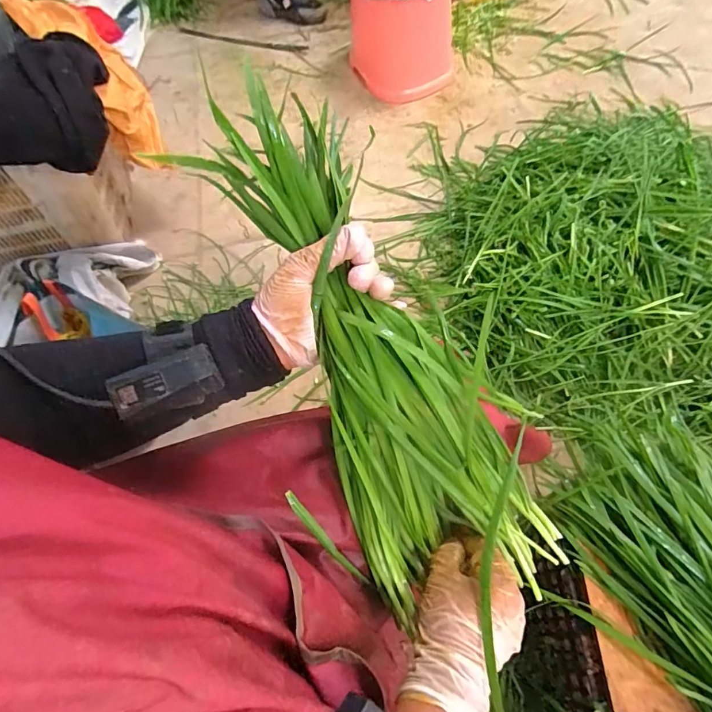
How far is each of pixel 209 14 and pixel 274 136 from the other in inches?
70.20

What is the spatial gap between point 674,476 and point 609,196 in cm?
68.5

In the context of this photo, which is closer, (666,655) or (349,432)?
(349,432)

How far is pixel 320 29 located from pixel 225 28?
31.9cm

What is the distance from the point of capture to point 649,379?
0.853m

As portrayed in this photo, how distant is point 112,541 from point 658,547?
0.533 m

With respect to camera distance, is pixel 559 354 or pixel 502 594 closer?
pixel 502 594

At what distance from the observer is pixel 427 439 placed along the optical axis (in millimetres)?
353

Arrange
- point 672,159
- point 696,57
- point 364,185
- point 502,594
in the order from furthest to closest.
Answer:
point 696,57 → point 364,185 → point 672,159 → point 502,594

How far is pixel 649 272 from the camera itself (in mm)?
896

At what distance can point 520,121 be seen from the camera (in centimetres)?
136.7

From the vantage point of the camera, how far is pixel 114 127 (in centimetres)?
103.8

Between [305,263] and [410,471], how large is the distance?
0.594 ft

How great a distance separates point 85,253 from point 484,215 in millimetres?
939

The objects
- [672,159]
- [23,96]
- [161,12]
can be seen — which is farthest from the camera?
[161,12]

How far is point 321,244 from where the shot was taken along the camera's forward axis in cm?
34.3

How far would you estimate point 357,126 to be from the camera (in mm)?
1415

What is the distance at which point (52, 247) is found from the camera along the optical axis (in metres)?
1.088

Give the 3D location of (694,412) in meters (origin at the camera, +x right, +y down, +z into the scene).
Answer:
(0.661, 0.113, 0.840)

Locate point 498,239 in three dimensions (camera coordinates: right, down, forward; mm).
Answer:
(306, -241, 975)

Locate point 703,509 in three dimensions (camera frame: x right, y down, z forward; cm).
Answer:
(39.6, 17.6, 48.0)

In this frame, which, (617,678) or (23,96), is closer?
(617,678)

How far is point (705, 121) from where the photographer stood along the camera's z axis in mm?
1341
